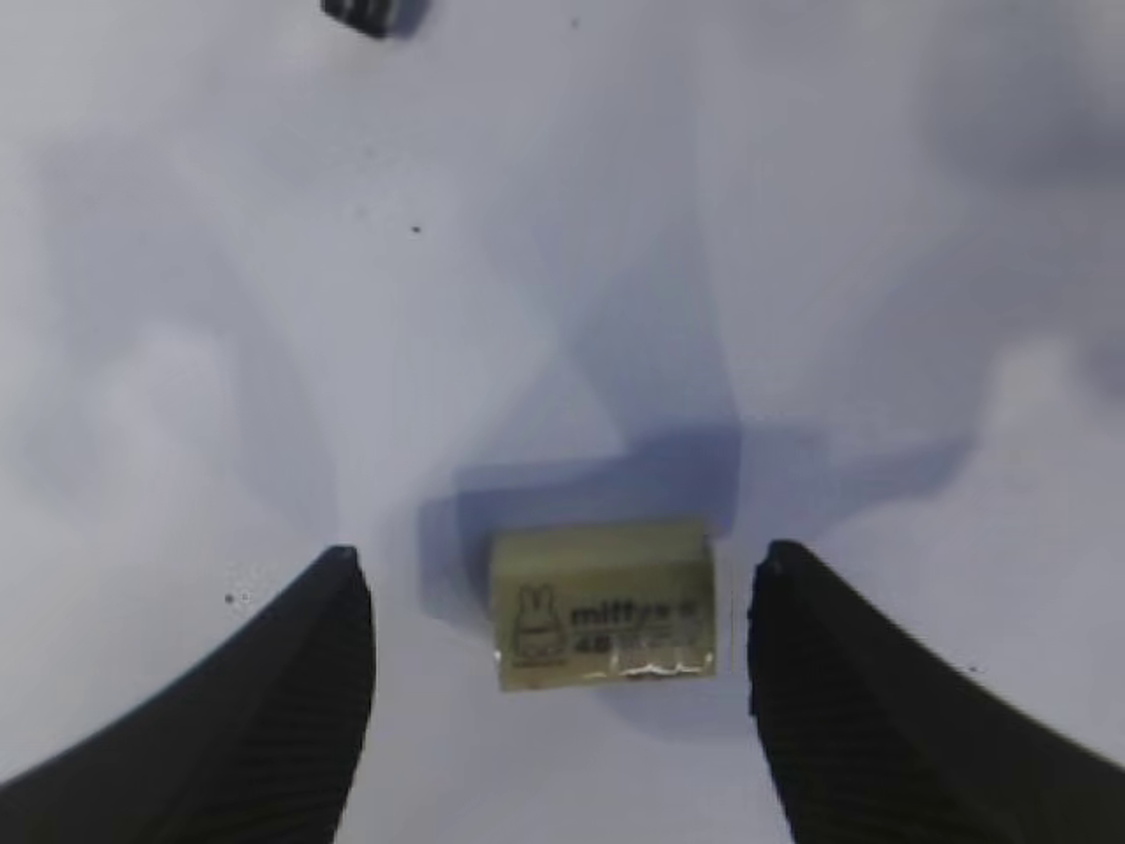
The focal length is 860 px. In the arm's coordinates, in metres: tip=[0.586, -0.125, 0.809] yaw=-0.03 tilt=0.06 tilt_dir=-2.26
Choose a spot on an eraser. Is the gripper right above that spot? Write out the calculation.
Eraser: pixel (603, 628)
Going straight down, the gripper lands at: (557, 569)
Gap right in the picture ≈ 0.007 m
Gap up in the picture ≈ -0.009 m
Picture right, in the arm's axes = (cos(yaw), sin(yaw)) = (cos(-0.03), sin(-0.03)) = (1.000, -0.030)
Picture up, in the arm's axes = (-sin(yaw), cos(yaw)) = (0.030, 1.000)
Move = gap right * picture right + gap up * picture up = 0.007 * (1.000, -0.030) + (-0.009) * (0.030, 1.000) = (0.007, -0.009) m
New position = tip + move = (0.586, -0.125) + (0.007, -0.009) = (0.593, -0.134) m
Distance to move = sqrt(0.007^2 + (-0.009)^2) = 0.011 m
Lined up (within 0.02 m)? 0.011 < 0.02, so yes
